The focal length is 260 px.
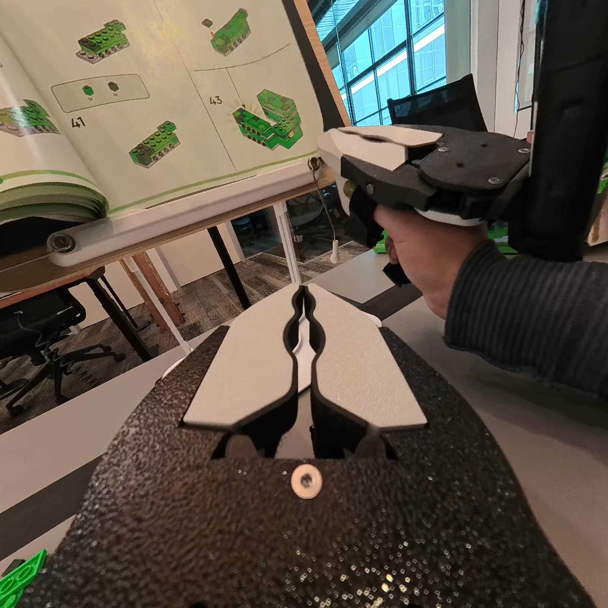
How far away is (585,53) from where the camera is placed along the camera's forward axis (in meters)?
0.088

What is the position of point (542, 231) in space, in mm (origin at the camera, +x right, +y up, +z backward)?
(120, 37, -128)

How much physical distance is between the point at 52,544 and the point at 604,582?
290 millimetres

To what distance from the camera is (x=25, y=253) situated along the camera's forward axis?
15.5cm

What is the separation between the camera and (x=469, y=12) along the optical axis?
292.6cm

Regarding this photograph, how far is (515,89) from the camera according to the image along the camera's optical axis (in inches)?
120.74

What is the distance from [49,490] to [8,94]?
0.273 metres

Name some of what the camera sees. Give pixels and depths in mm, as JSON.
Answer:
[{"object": "grey table", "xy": [49, 444], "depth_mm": 257}, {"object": "open instruction booklet", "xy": [164, 98], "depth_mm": 186}, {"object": "tilted white stand", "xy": [184, 210], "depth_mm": 179}]

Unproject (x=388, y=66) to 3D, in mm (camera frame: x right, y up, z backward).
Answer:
(1400, 3934, -4216)

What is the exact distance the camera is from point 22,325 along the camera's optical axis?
108.2 cm

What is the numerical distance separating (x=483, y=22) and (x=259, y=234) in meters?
3.572

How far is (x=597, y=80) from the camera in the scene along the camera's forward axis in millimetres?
90

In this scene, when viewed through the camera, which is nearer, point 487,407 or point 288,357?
point 288,357

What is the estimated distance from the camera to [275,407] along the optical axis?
0.068 m

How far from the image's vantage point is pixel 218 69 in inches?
7.99

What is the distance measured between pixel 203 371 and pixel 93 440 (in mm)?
262

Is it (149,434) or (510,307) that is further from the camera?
(510,307)

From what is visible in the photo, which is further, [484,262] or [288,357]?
[484,262]
